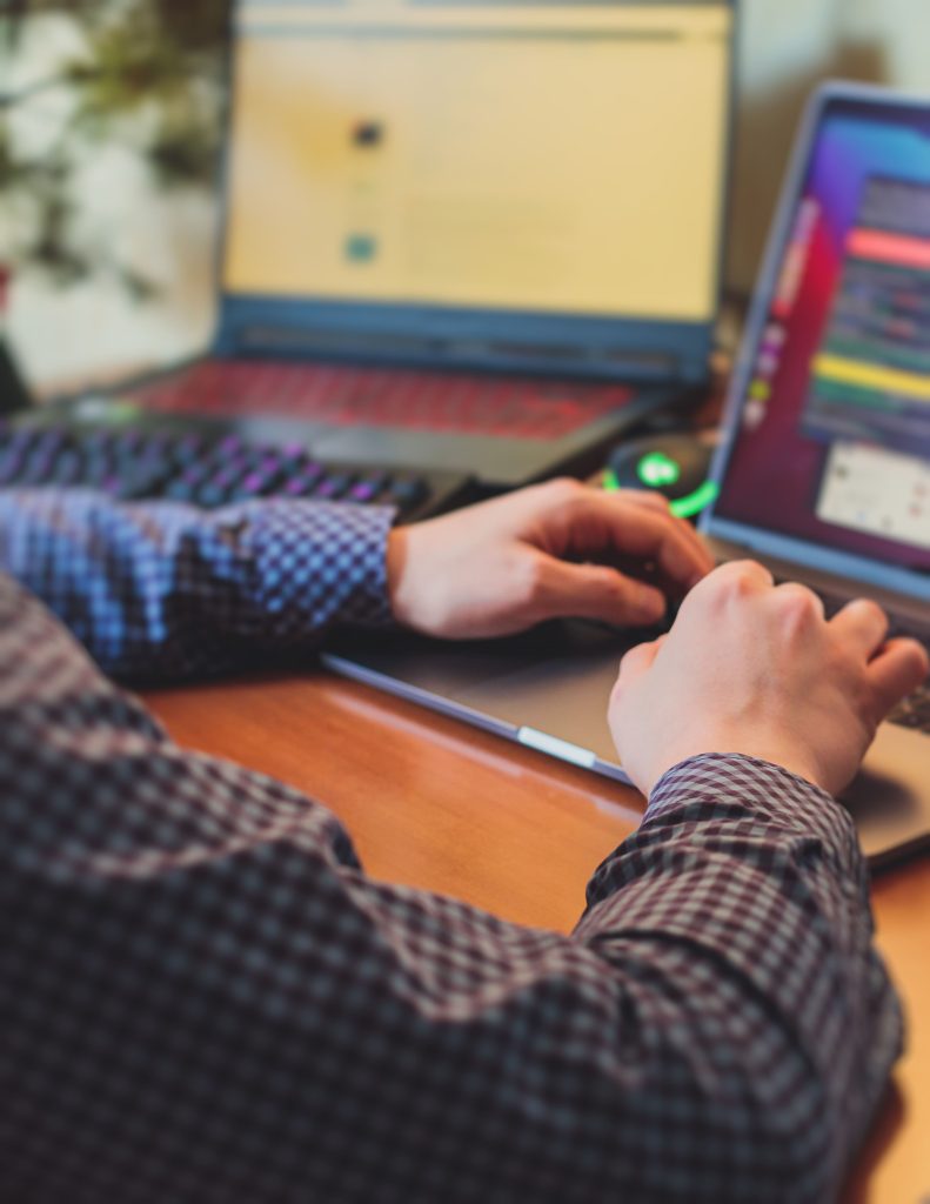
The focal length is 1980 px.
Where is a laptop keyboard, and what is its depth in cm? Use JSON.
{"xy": [386, 396], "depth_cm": 135.3}
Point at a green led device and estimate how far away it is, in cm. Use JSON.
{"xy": [678, 502], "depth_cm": 114.3}
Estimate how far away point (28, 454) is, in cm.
123.0
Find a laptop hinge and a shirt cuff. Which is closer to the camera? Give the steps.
Laptop hinge: pixel (452, 350), depth ~ 142.5 cm
Shirt cuff: pixel (749, 801), depth ~ 83.1 cm
Compare the depths: 83.1 < 142.5
Closer: shirt cuff
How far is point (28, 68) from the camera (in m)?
1.557
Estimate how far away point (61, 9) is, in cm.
150.0
